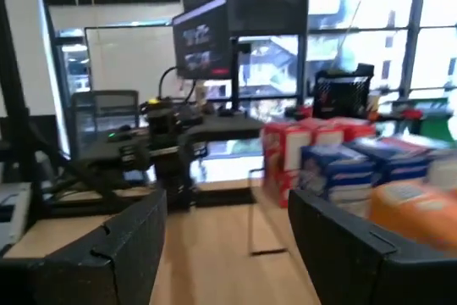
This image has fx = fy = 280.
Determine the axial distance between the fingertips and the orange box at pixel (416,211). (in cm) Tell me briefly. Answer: Estimated 7.7 cm.
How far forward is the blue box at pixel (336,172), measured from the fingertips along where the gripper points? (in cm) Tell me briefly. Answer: 13.3 cm in the pointing direction.
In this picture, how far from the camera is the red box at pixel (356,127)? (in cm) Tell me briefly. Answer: Maybe 40.8 cm.
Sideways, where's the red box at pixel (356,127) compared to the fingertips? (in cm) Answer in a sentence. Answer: I'd say 21.7 cm to the right.
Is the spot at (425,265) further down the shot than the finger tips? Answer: Yes.
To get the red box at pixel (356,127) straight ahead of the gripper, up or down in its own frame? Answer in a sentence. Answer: In the tool frame, the vertical direction toward the red box at pixel (356,127) is down.
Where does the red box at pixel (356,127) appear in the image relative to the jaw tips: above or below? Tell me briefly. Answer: The red box at pixel (356,127) appears above the jaw tips in the image.
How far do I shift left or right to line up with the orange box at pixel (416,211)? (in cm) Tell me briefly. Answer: About 14.6 cm to the right, I think.
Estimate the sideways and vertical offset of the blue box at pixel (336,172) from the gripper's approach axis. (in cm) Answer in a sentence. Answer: To line the gripper up with the blue box at pixel (336,172) in its own frame, it should move 11.0 cm to the right and 4.9 cm down.
